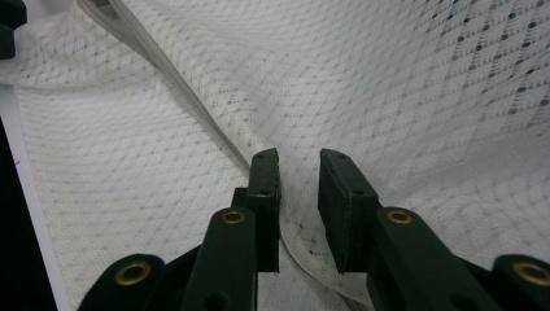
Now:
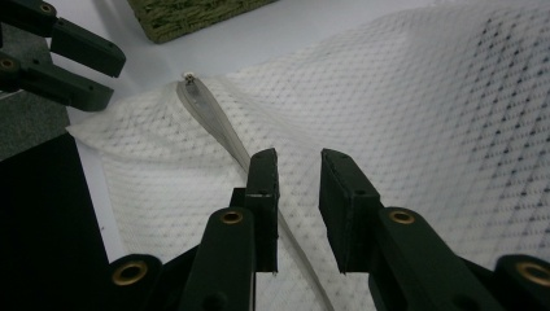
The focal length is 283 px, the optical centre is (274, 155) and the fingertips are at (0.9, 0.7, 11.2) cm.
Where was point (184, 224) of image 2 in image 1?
[113, 150]
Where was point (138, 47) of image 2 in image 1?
out of view
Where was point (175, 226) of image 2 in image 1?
[102, 153]
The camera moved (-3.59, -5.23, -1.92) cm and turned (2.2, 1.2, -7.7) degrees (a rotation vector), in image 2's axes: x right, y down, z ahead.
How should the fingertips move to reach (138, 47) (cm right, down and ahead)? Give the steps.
Match in image 1: out of view, so can't triangulate
Depth by eye ≈ 24.1 cm
Right of the camera ≈ -11.7 cm
Down from the camera ≈ -9.3 cm
From the fingertips = (right, down, depth) - fingertips = (-11.7, -9.3, 24.1) - (0.9, 0.7, 11.2) = (-12.6, -10.0, 12.9) cm
Between the fingers? no
